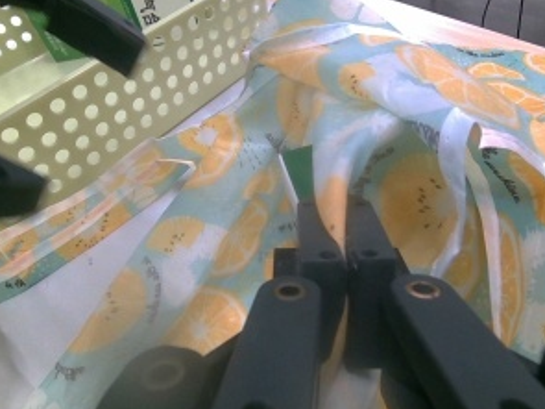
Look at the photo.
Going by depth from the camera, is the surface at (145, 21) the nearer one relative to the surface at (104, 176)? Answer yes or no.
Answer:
No.
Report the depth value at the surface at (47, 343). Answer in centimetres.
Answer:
Roughly 22.4 cm.
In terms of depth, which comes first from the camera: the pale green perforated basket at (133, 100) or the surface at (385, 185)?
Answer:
The surface at (385, 185).
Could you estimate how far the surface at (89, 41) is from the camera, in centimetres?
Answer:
Roughly 18.4 cm.
